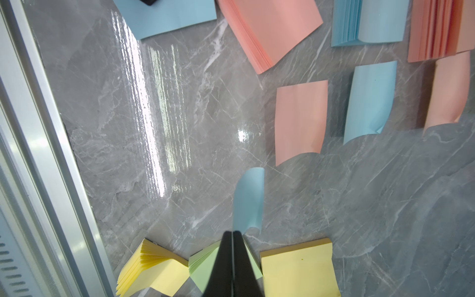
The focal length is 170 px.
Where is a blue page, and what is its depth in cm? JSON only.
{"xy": [170, 14], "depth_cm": 15.1}
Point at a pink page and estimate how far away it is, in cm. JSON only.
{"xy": [302, 100], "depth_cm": 18.2}
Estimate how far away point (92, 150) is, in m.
0.176
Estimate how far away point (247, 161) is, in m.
0.199
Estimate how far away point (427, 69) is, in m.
0.195
